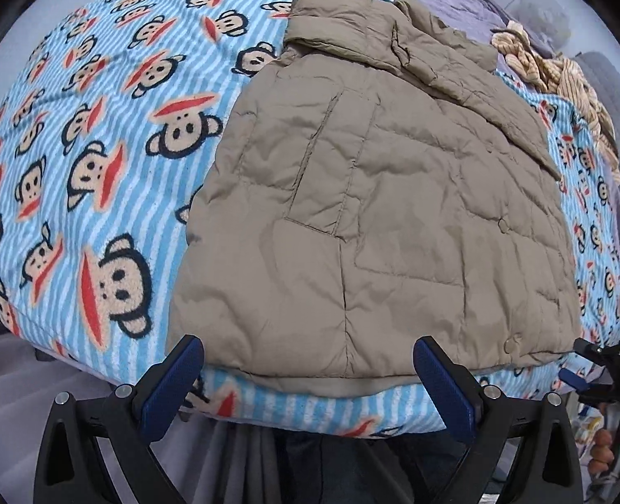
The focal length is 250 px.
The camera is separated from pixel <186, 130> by 0.199m.
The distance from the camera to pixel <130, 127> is 0.188m.
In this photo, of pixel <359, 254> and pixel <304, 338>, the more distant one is pixel <359, 254>.
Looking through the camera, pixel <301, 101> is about 0.190m away.
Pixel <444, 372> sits 0.074m from the camera.
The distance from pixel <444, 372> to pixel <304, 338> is 0.091m.
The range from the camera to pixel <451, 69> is 0.255m.
